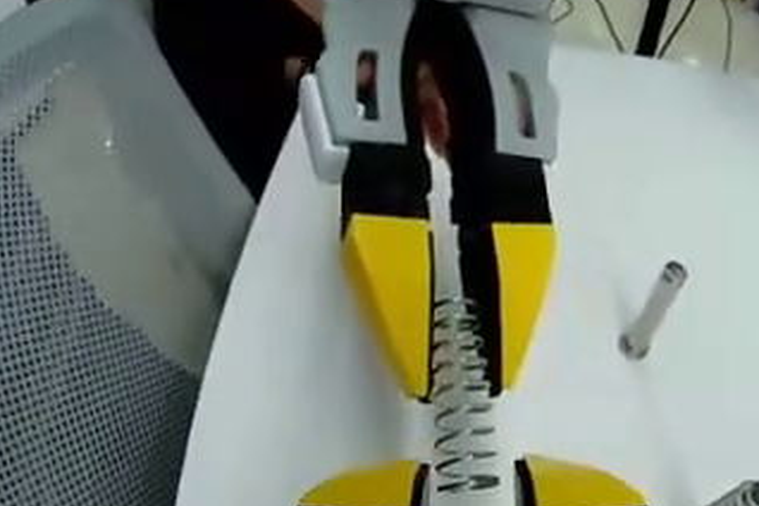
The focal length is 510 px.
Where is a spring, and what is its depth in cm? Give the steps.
Pixel: (459, 371)
Edge pixels: (429, 397), (486, 392)
Apparent size = √((486 - 429)² + (397 - 392)²) = 57 px
Real size ≈ 1.5 cm
Depth = focal length · real size / apparent size = 510 · 1.5 / 57 = 13.4 cm
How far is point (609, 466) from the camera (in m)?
0.195
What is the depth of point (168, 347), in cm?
21.8
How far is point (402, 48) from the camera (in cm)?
14.9
